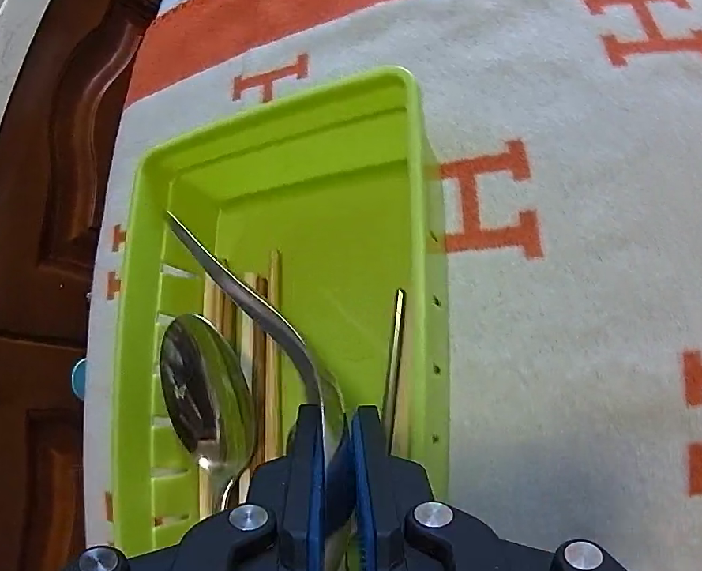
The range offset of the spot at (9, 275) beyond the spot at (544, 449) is 151 mm.
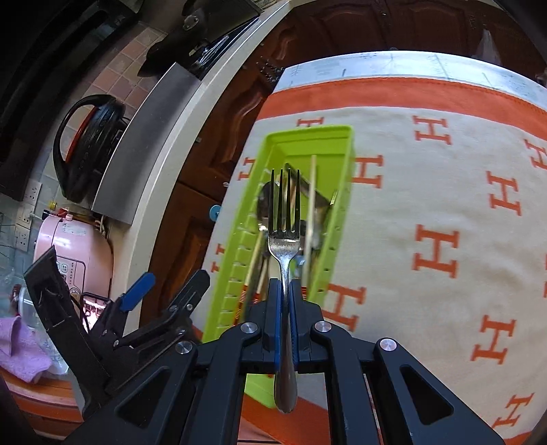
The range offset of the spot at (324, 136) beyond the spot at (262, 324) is 134 mm.
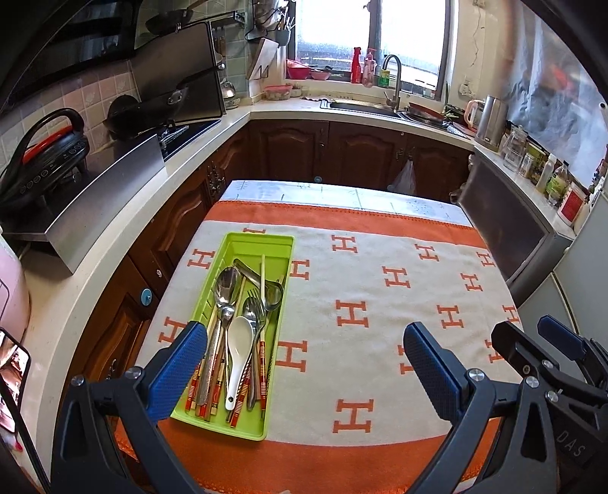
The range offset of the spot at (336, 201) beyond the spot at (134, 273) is 166 mm.
